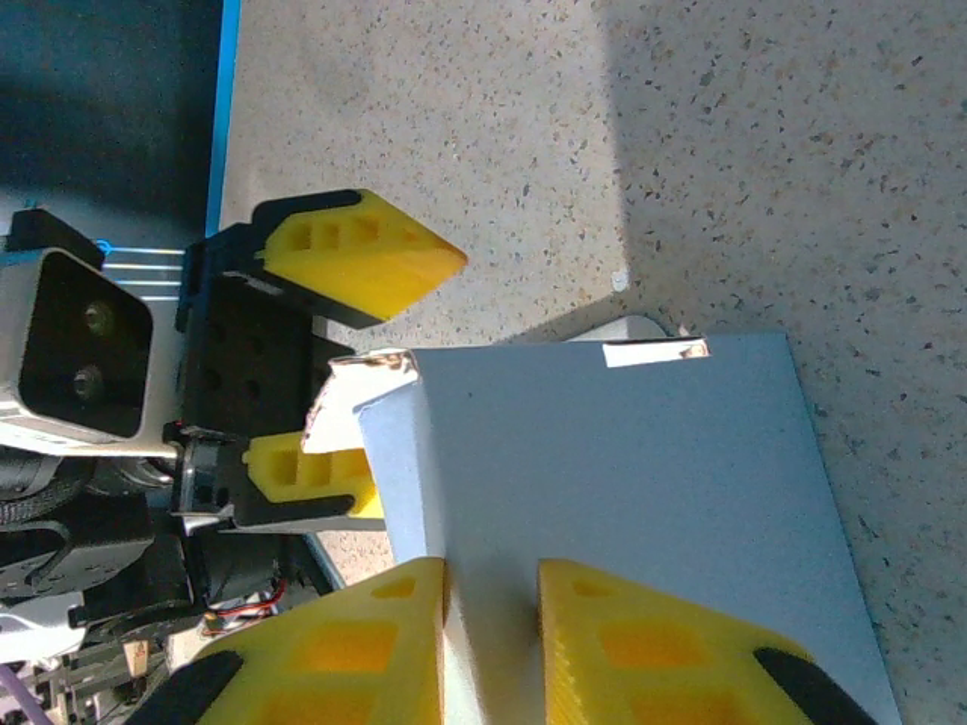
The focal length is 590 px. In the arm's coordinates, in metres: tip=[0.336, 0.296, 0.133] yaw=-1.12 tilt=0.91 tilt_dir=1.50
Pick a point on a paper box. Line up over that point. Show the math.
Paper box: at (635, 468)
Going straight down, the gripper lands at: (494, 588)
Offset right in the image ~ 0.000 m
Offset up in the image ~ 0.013 m
Image right, in the arm's axes = (cos(yaw), sin(yaw)) = (cos(-1.12), sin(-1.12)) = (0.436, -0.900)
Image up, in the arm's axes = (-sin(yaw), cos(yaw)) = (0.900, 0.436)
Move = offset right * image right + offset up * image up = 0.000 * (0.436, -0.900) + 0.013 * (0.900, 0.436) = (0.012, 0.006) m
Target = tip + move = (0.336, 0.296) + (0.012, 0.006) = (0.348, 0.302) m
Length of the move = sqrt(0.012**2 + 0.006**2) = 0.013 m
Lined up already (within 0.02 m)? 0.013 < 0.02, so yes
